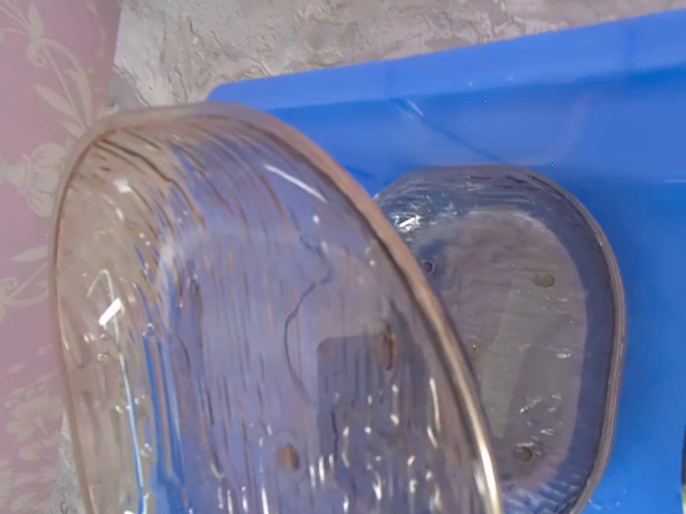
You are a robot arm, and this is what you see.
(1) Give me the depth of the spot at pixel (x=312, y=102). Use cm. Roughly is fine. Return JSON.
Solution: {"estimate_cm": 20}
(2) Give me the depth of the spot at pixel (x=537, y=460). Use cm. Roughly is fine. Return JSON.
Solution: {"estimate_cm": 19}
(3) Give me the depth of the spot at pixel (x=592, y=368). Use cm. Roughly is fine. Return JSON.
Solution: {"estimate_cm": 18}
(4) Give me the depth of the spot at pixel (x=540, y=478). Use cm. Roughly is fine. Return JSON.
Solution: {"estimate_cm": 19}
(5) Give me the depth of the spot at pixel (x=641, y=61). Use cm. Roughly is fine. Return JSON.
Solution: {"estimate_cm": 11}
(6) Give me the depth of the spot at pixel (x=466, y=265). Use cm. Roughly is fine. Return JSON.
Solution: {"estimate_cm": 23}
